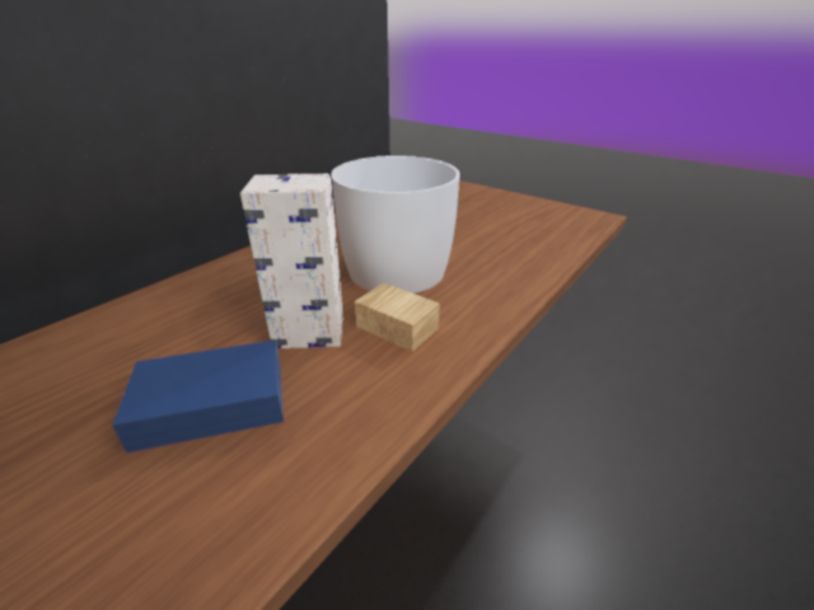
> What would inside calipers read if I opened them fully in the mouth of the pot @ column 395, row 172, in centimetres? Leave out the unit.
20.5
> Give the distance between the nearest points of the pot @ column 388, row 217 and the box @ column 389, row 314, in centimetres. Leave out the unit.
3.2
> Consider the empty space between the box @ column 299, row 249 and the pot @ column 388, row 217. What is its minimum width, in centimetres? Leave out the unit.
7.8
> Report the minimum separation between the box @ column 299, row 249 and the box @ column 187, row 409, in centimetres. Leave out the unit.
3.8
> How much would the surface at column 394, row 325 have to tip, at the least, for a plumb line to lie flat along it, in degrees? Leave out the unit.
1
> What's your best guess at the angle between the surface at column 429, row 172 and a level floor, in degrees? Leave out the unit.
90
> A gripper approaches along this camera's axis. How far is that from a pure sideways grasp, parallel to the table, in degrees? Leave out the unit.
33
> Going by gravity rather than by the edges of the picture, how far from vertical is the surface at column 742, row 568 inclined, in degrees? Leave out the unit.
90
